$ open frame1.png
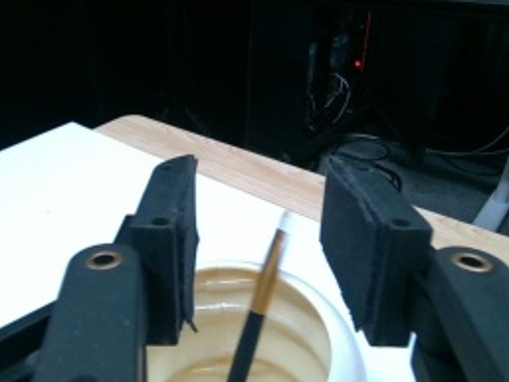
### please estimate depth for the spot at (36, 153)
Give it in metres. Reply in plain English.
The distance from the camera to the spot at (36, 153) is 0.485 m.

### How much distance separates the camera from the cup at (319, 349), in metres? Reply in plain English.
The distance from the camera to the cup at (319, 349) comes out to 0.184 m.

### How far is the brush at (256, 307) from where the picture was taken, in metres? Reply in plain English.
The estimated depth of the brush at (256, 307) from the camera is 0.173 m.

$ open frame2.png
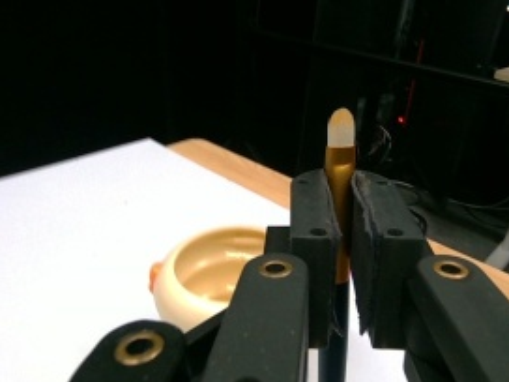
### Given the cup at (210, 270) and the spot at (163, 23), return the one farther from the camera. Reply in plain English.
Between the cup at (210, 270) and the spot at (163, 23), the object deeper in the scene is the spot at (163, 23).

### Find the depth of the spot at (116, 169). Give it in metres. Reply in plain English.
The spot at (116, 169) lies at roughly 0.602 m from the camera.

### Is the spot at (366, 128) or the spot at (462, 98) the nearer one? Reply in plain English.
Depth-wise, of the spot at (366, 128) and the spot at (462, 98), the nearer is the spot at (462, 98).

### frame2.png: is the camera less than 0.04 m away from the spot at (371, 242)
No

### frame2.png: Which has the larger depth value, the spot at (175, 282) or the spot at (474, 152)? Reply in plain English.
Of the pair the spot at (175, 282) and the spot at (474, 152), the one farther out is the spot at (474, 152).

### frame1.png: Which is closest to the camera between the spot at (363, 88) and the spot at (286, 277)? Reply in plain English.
Measured from the camera, the closer of the spot at (363, 88) and the spot at (286, 277) is the spot at (286, 277).

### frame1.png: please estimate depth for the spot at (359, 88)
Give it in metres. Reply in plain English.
From where the picture was taken, the spot at (359, 88) is about 1.957 m away.

